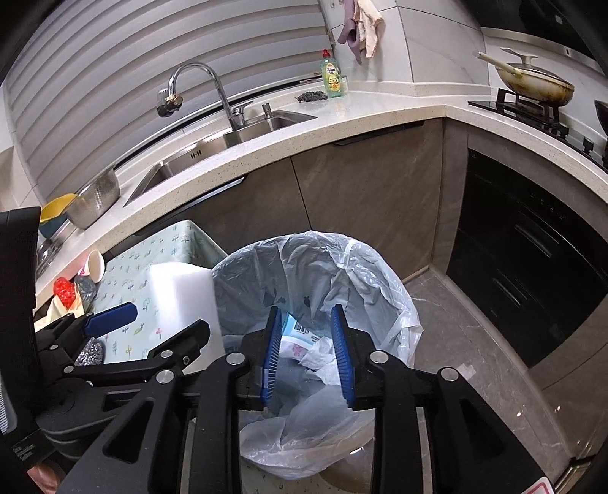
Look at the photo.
If I'm looking through this camera, how far away is pixel (409, 293)? Measure in centimeters. No need to be exact.
About 101 cm from the camera.
Which of these two is further from the camera: the bin at (380, 274), the crumpled white wad at (317, 352)?
I think the crumpled white wad.
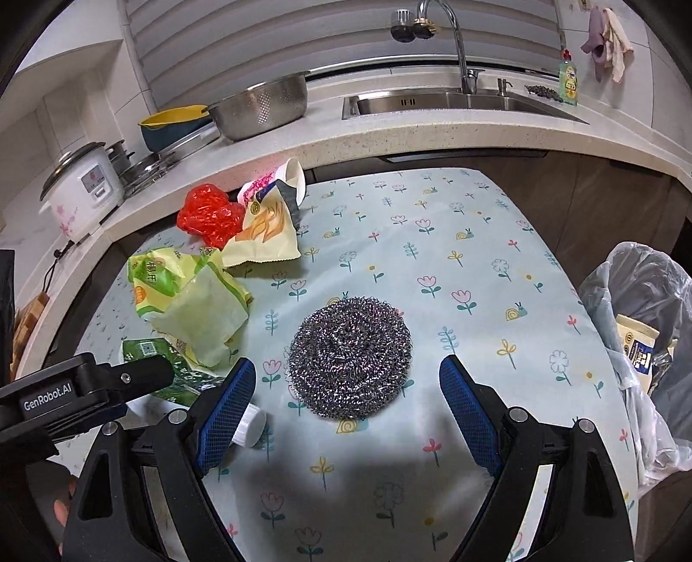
If I'm looking through this camera, how far away is the counter at (498, 225)? Measure in centimeters. No need to be exact.
About 24 cm from the camera.
Which of these two is further from the camera: pixel (152, 116), the tipped pink paper cup at (291, 174)?
I think pixel (152, 116).
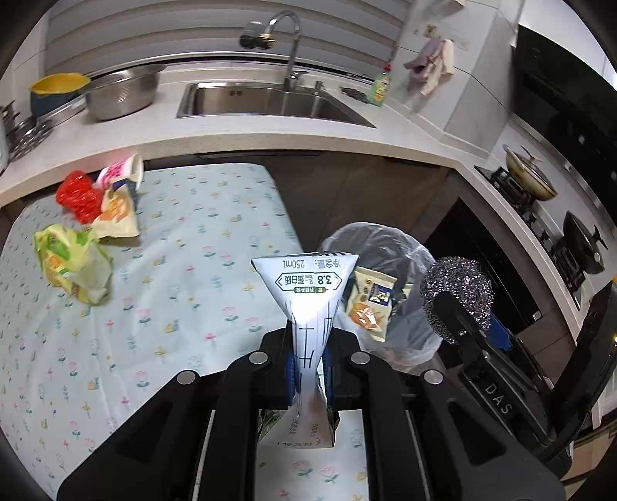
If I'm looking through this camera, how far away is the milk carton at (309, 293)? Measure in centimeters. No need to be exact.
About 10 cm from the camera.
Which of these two is further from the camera: pixel (122, 133), pixel (426, 235)?
I think pixel (426, 235).
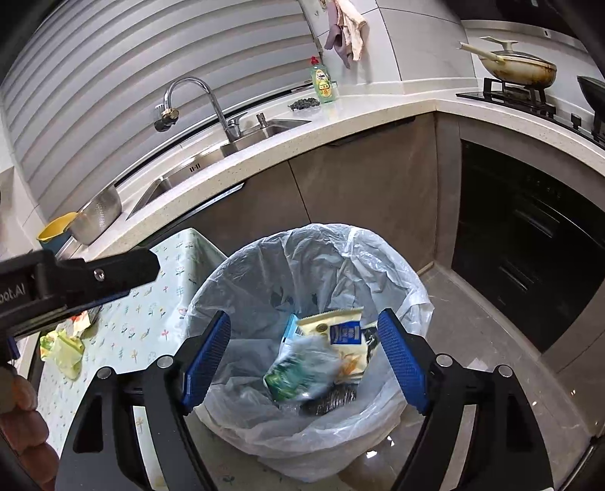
If I'm looking through this camera, how far away is the blue label at (342, 332)? Measure in centimeters. No need to be exact.
About 29 cm from the camera.
Which of these two is further from the camera: pixel (467, 331), the green wrapper at (299, 372)?
I think pixel (467, 331).
